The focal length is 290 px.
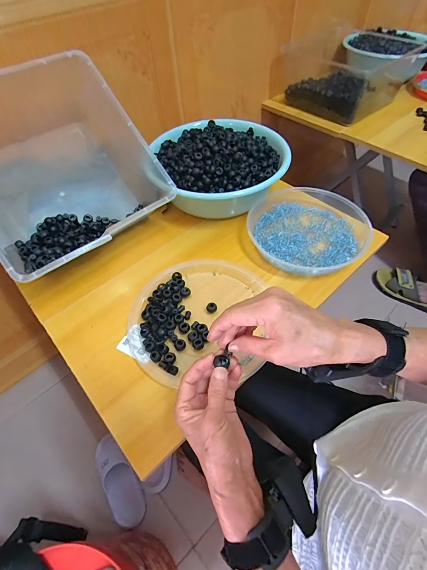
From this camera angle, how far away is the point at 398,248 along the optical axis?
1248mm

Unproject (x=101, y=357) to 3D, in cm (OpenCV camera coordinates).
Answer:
(-17.4, 11.3, 45.8)

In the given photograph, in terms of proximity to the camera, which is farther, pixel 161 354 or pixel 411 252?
pixel 411 252

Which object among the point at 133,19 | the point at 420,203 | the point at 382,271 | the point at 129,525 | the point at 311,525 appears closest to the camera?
the point at 311,525

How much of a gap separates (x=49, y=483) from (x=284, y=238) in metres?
0.899

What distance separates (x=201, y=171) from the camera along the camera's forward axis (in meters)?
0.561

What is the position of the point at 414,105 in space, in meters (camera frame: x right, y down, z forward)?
(0.609, -0.545, 0.892)

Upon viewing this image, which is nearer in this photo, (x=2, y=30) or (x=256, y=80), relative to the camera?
(x=2, y=30)

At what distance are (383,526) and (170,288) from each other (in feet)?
1.302

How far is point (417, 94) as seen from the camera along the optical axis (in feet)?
2.991

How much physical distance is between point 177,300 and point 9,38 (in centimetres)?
51.1

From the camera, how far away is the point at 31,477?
826 millimetres

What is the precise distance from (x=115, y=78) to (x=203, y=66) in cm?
25.5

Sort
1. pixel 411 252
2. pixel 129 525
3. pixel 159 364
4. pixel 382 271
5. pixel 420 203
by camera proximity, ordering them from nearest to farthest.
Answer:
pixel 159 364, pixel 129 525, pixel 420 203, pixel 382 271, pixel 411 252

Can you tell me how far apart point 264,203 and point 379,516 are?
0.529m

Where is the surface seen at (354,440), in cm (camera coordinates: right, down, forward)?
(16.9, 18.7, 35.3)

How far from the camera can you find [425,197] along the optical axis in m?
0.879

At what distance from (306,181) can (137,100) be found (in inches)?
46.23

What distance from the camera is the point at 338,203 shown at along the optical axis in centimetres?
61.8

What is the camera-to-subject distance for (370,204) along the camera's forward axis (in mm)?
1242

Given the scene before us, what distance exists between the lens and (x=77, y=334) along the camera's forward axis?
1.571 feet

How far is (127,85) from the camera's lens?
0.649 meters
